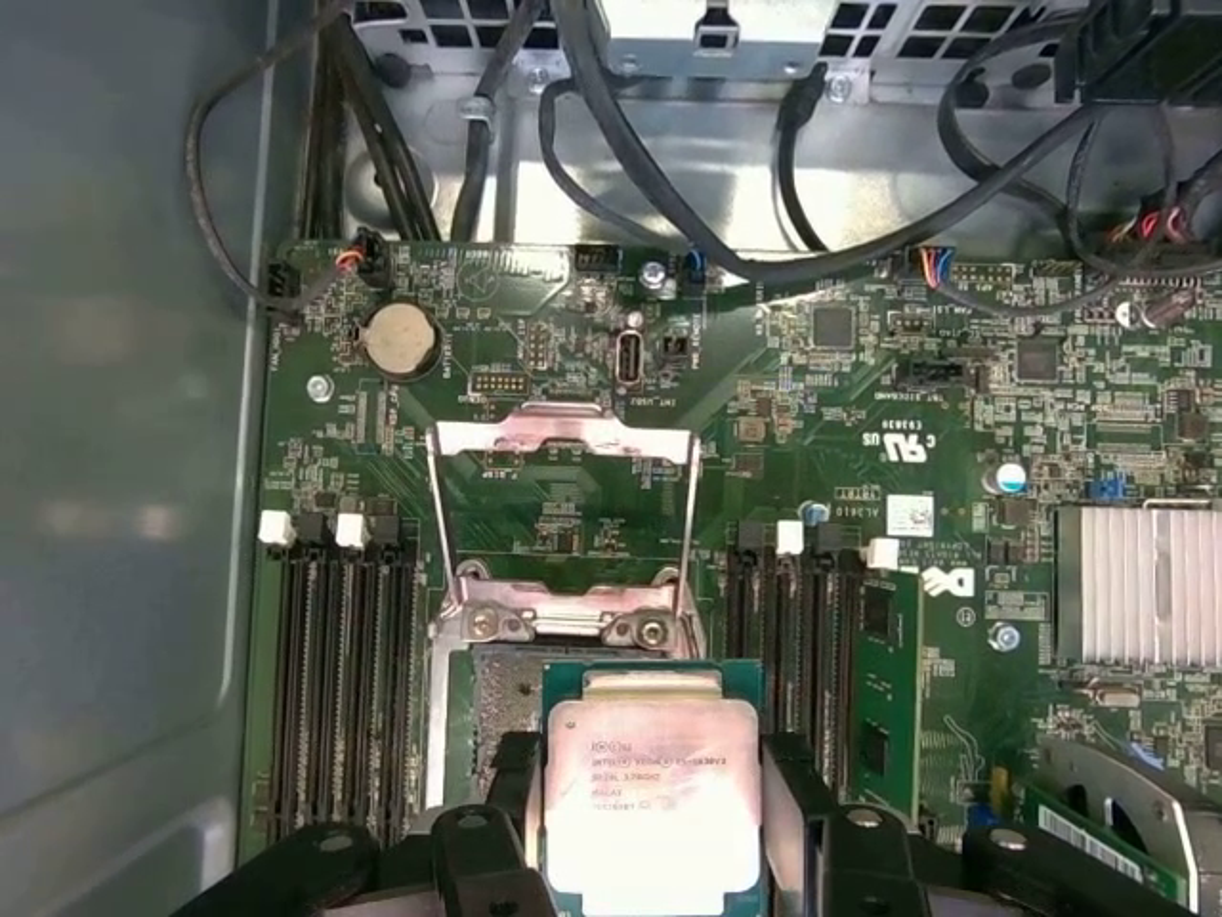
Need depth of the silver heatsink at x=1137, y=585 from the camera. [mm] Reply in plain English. 200 mm.
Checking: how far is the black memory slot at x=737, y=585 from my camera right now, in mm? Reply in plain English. I'd estimate 208 mm.
